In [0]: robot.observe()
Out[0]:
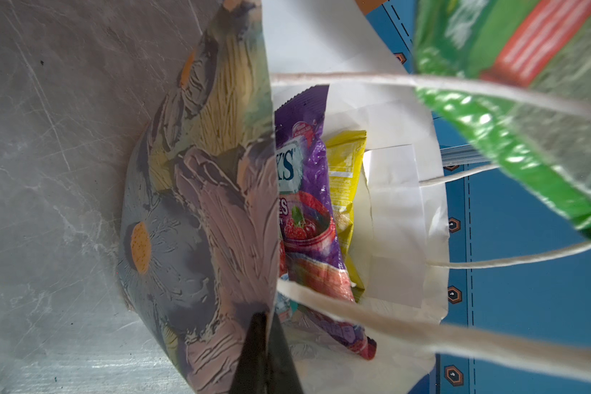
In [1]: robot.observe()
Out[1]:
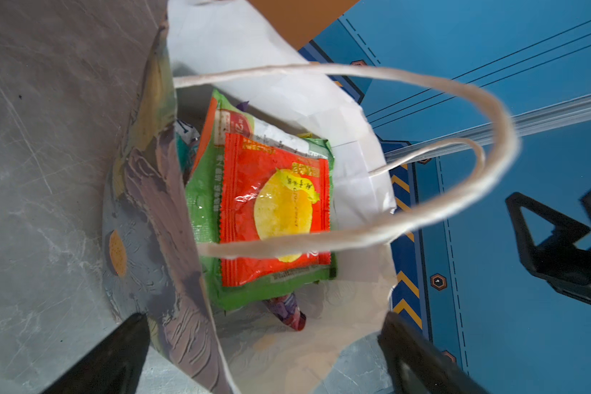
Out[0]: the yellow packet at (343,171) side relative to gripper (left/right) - Right
